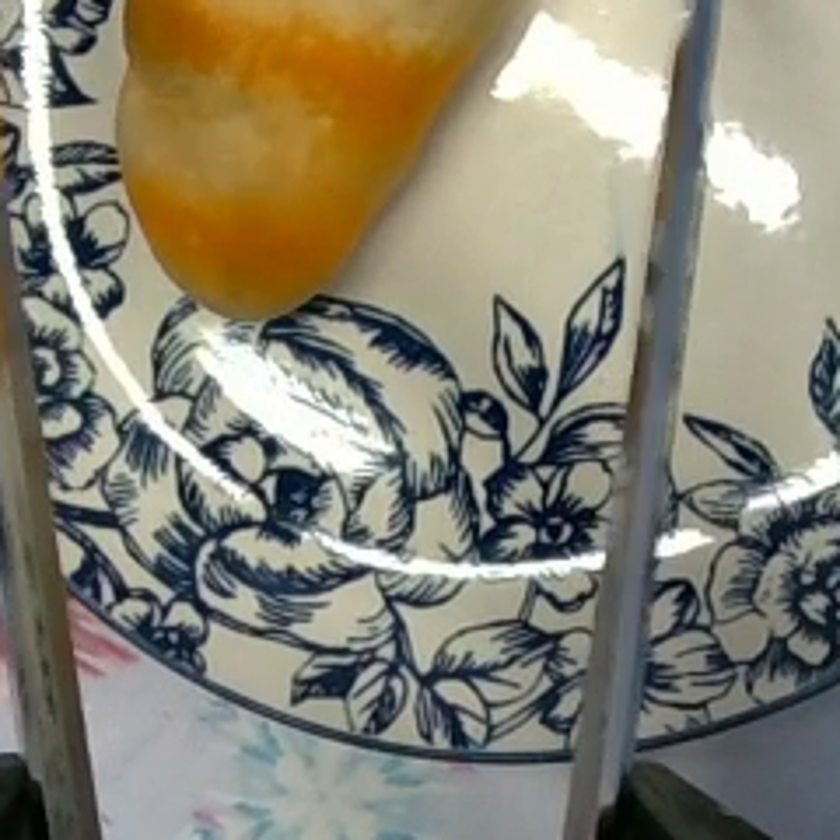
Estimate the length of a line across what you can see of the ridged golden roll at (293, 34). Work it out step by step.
Physical size ~ 5.5 cm
Edges: (123, 27), (490, 43)
Apparent size = sqrt((490 - 123)**2 + (43 - 27)**2) = 367 px
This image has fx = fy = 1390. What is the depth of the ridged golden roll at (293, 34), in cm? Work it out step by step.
Distance from the camera = focal length * physical size / apparent size = 1390 * 5.5 / 367 = 20.8 cm
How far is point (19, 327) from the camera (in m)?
0.242
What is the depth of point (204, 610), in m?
0.242
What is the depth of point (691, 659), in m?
0.225
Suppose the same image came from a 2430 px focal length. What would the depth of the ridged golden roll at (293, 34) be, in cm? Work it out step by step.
Distance from the camera = focal length * physical size / apparent size = 2430 * 5.5 / 367 = 36.4 cm
